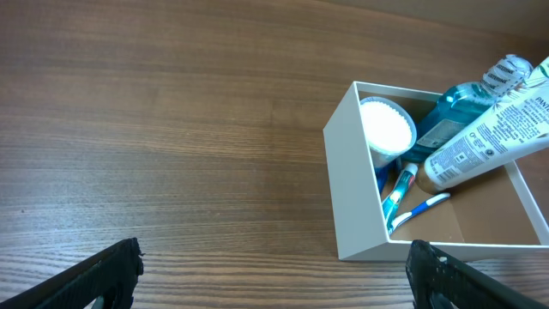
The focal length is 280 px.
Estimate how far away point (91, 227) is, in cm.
28.7
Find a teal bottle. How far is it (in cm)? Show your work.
Position in the image: (469, 98)
Endpoints: (448, 89), (473, 119)
Apparent size = sqrt((473 - 448)**2 + (119 - 89)**2) = 39 px
Physical size ~ 4.6 cm
Distance from the camera = focal length * physical size / apparent size = 280 * 4.6 / 39 = 33.0 cm
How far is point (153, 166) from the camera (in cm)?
33.1
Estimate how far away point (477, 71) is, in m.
0.567
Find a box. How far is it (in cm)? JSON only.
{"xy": [486, 224], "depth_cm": 33.9}
